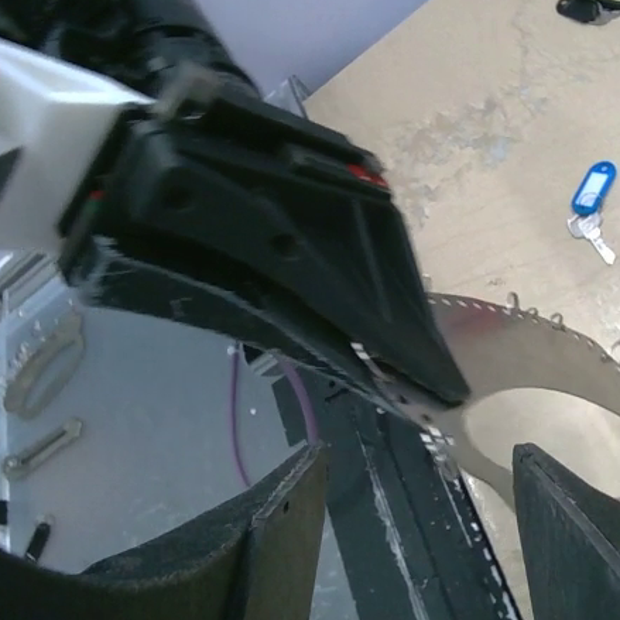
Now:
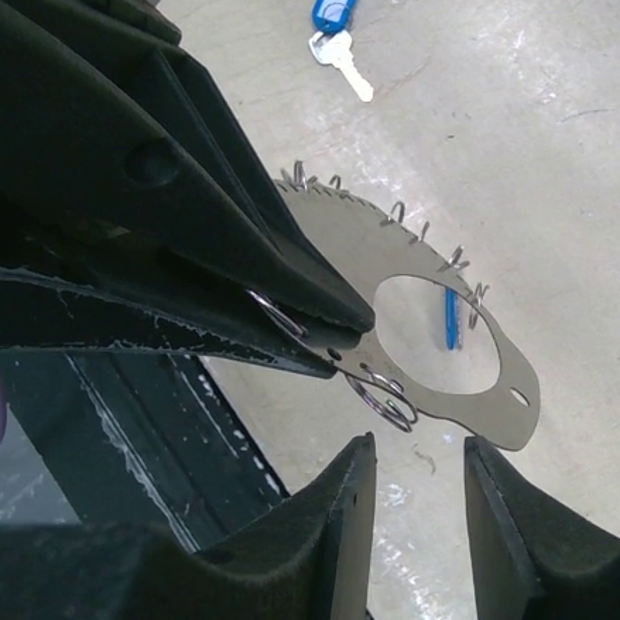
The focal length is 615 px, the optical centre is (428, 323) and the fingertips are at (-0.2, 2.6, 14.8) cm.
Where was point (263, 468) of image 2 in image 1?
[490, 559]
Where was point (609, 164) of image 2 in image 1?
out of view
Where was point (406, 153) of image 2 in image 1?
out of view
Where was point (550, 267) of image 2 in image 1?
out of view
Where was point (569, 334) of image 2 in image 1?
out of view
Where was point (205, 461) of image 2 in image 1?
[445, 545]
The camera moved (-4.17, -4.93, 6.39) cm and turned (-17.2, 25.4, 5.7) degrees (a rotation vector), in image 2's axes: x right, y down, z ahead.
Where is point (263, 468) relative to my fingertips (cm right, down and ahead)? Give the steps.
In image 1: (490, 559)
Lens distortion: small
Without the rotation = (490, 559) rotated by (17.2, -25.4, -5.7) degrees = (226, 374)
Parallax in y = 374 − 468 = -94 px
Pixels from centre = 374 − 323 = 51 px
Depth = (focal length × move down − pixels from centre × move ahead) ÷ parallax = (615 × (-4.93) − 51 × 6.39) ÷ (-94) = (-3031.95 − 325.89) ÷ (-94) = -3357.84 ÷ (-94) = 35.7 cm
Right of the camera = (x − centre x) × depth ÷ focal length = (263 − 428) × 35.7 ÷ 615 = -9.6 cm
Down from the camera = (y − centre y) × depth ÷ focal length = (468 − 323) × 35.7 ÷ 615 = 8.4 cm
From the fingertips = (right, down, depth) − fingertips = (-9.6, 8.4, 35.7) − (-0.2, 2.6, 14.8) = (-9.4, 5.8, 20.9) cm
Between the fingers? no
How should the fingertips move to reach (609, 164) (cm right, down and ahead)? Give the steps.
In image 1: out of view, so can't triangulate
Depth ≈ 35.7 cm
Right of the camera = (x − centre x) × depth ÷ focal length = (609 − 428) × 35.7 ÷ 615 = 10.5 cm
Down from the camera = (y − centre y) × depth ÷ focal length = (164 − 323) × 35.7 ÷ 615 = -9.2 cm
From the fingertips = (right, down, depth) − fingertips = (10.5, -9.2, 35.7) − (-0.2, 2.6, 14.8) = (10.7, -11.8, 20.9) cm
Between the fingers? no
